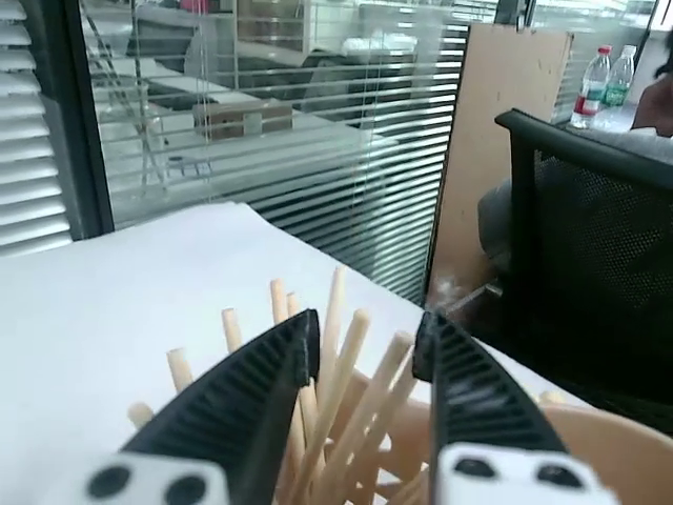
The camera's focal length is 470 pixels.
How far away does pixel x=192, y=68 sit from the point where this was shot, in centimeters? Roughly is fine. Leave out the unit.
59
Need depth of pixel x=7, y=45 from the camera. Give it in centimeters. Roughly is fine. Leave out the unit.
45
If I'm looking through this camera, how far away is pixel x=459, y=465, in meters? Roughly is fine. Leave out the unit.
0.08
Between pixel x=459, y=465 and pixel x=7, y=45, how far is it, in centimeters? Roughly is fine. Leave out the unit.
56
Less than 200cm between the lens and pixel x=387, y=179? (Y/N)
Y
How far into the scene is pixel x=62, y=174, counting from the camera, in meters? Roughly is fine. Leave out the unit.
0.51
